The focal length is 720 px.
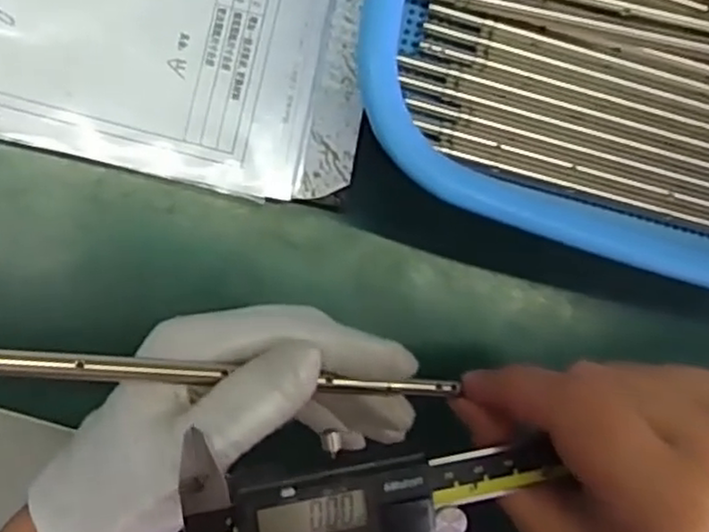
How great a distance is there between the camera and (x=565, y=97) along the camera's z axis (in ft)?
1.067

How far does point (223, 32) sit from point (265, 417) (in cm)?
15.8

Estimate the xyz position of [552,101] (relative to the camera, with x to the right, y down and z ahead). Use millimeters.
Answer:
(80, -68, 321)

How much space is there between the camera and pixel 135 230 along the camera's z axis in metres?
0.286

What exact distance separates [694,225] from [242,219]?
193 mm

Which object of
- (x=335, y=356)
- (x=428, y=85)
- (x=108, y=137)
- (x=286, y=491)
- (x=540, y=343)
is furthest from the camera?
(x=540, y=343)

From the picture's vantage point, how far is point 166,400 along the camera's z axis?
0.225 metres

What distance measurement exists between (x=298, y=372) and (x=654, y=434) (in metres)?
0.099

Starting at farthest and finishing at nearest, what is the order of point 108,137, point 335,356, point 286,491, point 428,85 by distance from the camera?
point 428,85 → point 108,137 → point 335,356 → point 286,491

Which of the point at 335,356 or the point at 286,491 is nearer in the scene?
the point at 286,491

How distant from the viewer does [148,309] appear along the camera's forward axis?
0.296 meters

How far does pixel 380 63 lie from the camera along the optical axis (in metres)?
0.235

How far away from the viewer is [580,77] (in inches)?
12.90

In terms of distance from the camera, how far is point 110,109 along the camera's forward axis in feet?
0.898

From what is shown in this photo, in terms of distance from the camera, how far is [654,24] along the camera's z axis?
32.8cm

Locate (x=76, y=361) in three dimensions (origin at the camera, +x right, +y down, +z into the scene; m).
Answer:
(-0.087, 0.030, 0.210)

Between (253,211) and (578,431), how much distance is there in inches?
5.95

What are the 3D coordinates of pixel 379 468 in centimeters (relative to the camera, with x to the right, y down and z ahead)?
(0.6, 6.2, 21.8)

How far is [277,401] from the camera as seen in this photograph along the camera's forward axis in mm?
213

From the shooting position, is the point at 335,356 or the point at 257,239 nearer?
the point at 335,356

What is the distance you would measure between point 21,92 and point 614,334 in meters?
0.278

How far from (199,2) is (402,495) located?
20.1cm

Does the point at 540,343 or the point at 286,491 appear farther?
the point at 540,343
